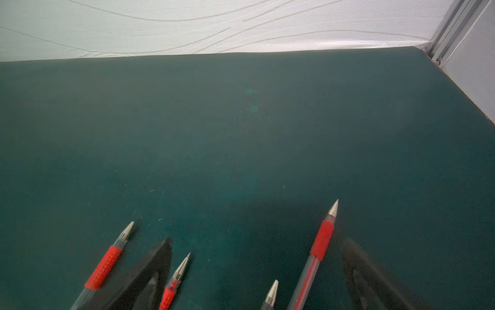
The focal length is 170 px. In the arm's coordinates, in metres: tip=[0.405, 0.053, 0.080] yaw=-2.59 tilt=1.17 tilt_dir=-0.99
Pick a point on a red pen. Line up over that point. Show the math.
Red pen: pixel (93, 283)
Where the gripper would land: (258, 271)
Error right in the picture ≈ -0.138 m
Error up in the picture ≈ -0.008 m
Picture right, in the arm's axes = (cos(yaw), sin(yaw)) = (cos(-2.59), sin(-2.59)) = (-0.852, -0.524)
Picture up, in the arm's axes = (-sin(yaw), cos(yaw)) = (0.524, -0.852)
Move = error right × picture right + error up × picture up = -0.138 × (-0.852, -0.524) + (-0.008) × (0.524, -0.852) = (0.113, 0.079) m
Target = tip + move = (0.405, 0.053) + (0.113, 0.079) = (0.518, 0.132) m
Length of the move = √(0.113² + 0.079²) = 0.138 m
Lined up before moving (within 0.02 m)? 0.138 ≥ 0.02, so no
